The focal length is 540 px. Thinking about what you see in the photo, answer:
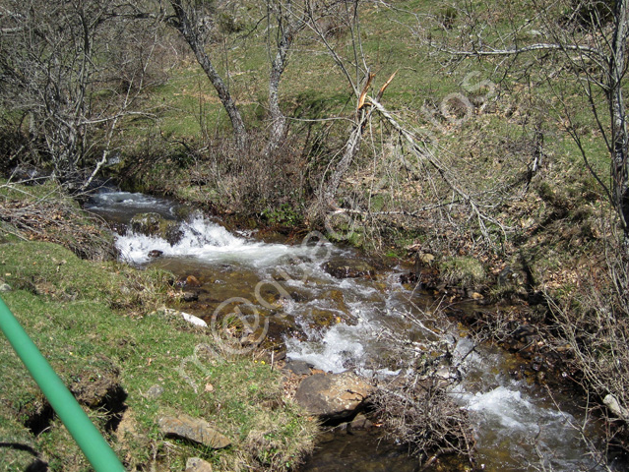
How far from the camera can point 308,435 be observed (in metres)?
5.54

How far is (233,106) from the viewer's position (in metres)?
12.5

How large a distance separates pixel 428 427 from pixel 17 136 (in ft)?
35.6

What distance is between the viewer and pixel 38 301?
6.11m

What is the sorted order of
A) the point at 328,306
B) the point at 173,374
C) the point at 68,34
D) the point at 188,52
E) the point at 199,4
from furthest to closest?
1. the point at 188,52
2. the point at 199,4
3. the point at 68,34
4. the point at 328,306
5. the point at 173,374

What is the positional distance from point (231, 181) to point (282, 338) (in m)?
5.23

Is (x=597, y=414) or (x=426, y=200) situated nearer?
(x=597, y=414)

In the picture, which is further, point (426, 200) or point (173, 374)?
point (426, 200)

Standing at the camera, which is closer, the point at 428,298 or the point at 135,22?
the point at 428,298

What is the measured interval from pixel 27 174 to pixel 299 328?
7695 mm

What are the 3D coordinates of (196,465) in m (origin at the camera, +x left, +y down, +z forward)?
(1.05, 2.04, 4.76)

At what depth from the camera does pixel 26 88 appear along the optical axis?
1021 centimetres

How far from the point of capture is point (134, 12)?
11.5m

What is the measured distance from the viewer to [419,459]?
533 centimetres

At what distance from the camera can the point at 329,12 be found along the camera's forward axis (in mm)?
10771

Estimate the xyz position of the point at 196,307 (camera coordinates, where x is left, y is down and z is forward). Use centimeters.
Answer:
(174, 105, 795)

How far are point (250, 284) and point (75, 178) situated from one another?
4693 mm

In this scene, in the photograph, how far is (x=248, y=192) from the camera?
459 inches

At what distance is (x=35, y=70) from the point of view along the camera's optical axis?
996 cm

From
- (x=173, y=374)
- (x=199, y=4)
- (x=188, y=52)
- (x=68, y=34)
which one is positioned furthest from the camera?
(x=188, y=52)

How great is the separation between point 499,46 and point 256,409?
685 cm

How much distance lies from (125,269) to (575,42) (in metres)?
6.74

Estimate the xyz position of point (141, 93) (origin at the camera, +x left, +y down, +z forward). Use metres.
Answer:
(5.17, -4.25, 16.30)
